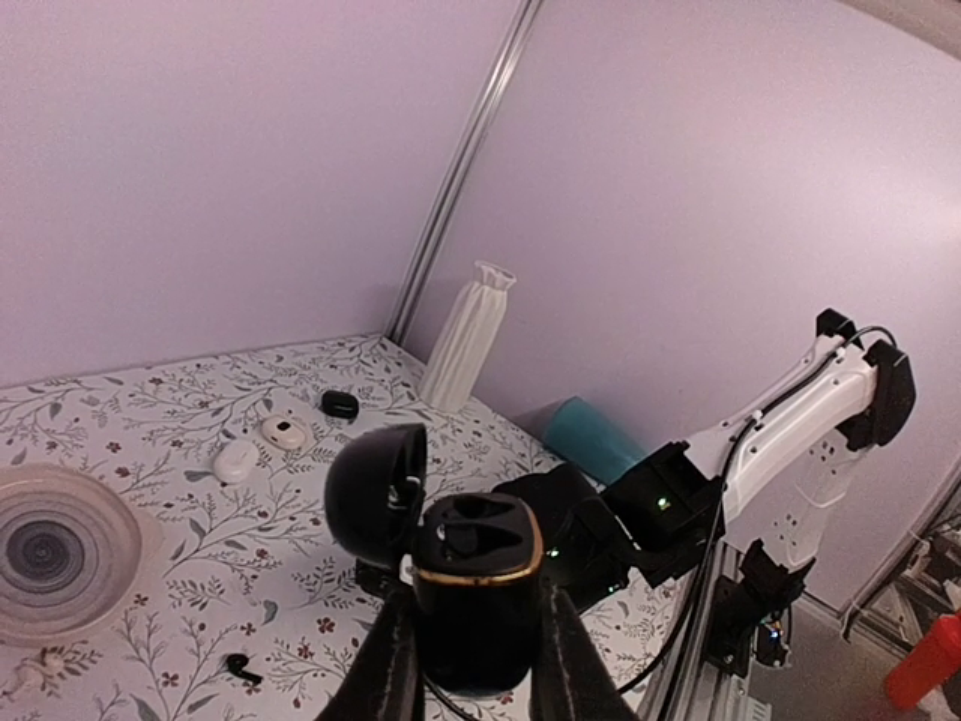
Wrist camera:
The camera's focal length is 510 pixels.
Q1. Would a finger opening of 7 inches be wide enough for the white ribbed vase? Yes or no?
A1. Yes

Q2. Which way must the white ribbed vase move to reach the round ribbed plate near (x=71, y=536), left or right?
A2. Left

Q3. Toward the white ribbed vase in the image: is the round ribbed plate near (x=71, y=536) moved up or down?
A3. Up

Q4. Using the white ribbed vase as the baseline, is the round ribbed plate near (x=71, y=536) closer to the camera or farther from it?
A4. Closer

